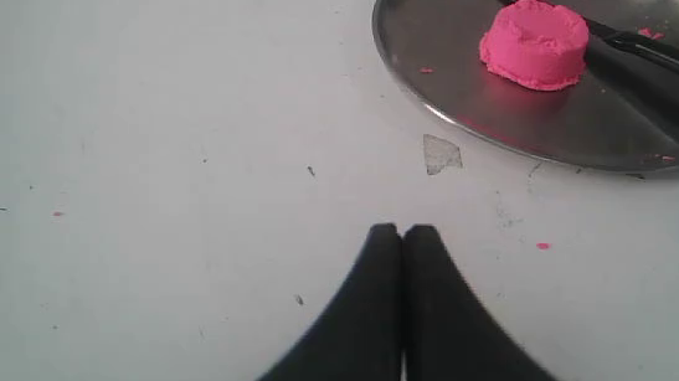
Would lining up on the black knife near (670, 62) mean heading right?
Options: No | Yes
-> Yes
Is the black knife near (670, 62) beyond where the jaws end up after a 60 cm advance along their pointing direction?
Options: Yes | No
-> No
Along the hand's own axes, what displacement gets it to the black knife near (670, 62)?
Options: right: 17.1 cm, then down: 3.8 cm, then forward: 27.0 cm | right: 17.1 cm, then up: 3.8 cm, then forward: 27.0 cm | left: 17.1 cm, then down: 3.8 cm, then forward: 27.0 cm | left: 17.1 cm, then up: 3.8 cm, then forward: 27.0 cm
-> right: 17.1 cm, then down: 3.8 cm, then forward: 27.0 cm
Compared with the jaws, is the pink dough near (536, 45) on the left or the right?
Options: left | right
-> right
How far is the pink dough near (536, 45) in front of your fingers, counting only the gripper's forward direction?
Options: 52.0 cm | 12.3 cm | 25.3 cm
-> 25.3 cm
